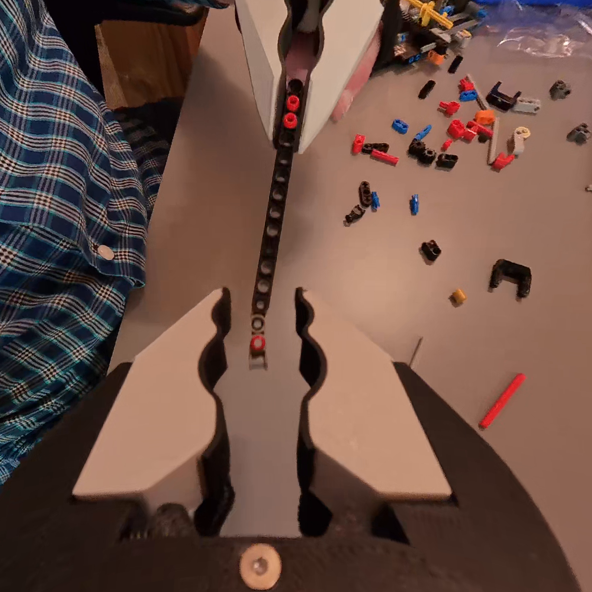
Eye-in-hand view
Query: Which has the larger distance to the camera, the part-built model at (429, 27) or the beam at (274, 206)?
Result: The part-built model.
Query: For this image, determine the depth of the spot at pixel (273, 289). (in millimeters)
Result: About 259 mm.
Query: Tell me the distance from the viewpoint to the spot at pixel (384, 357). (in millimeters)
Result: About 98 mm.
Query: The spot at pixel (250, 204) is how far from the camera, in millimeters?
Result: About 291 mm.
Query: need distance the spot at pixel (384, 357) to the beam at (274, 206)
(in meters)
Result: About 0.085 m.
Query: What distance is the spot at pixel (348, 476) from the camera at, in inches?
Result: About 2.5 in.
